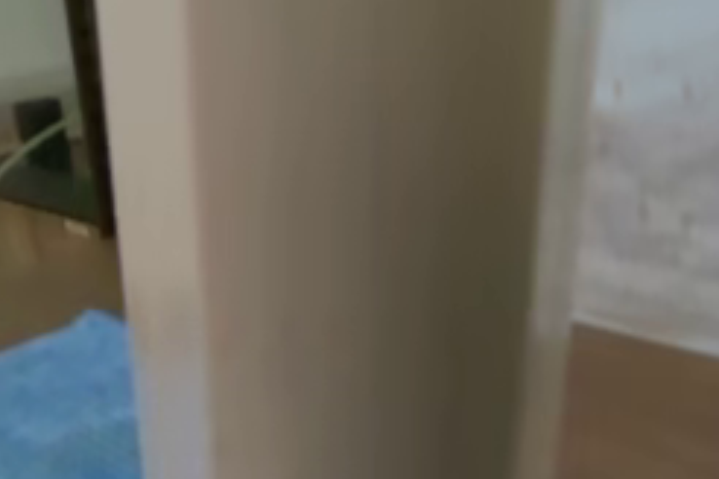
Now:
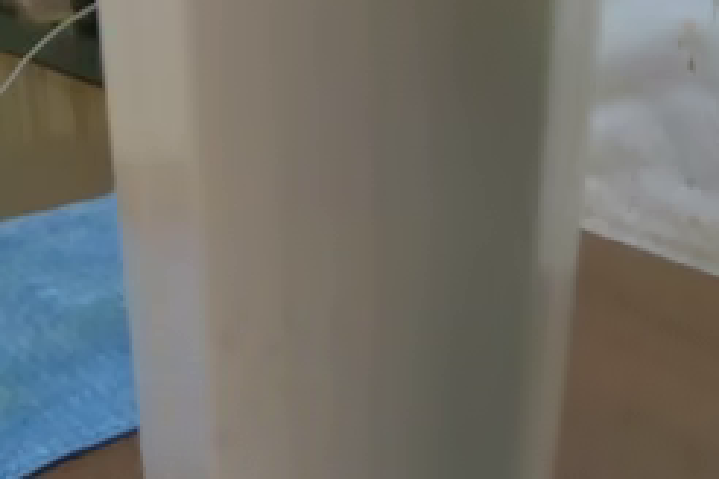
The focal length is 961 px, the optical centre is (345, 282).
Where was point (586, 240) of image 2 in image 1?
hidden
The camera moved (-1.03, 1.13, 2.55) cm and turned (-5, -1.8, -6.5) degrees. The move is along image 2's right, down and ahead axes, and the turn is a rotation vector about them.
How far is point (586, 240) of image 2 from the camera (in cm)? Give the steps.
Match in image 1: hidden, so can't triangulate
Depth by eye ≈ 60.6 cm
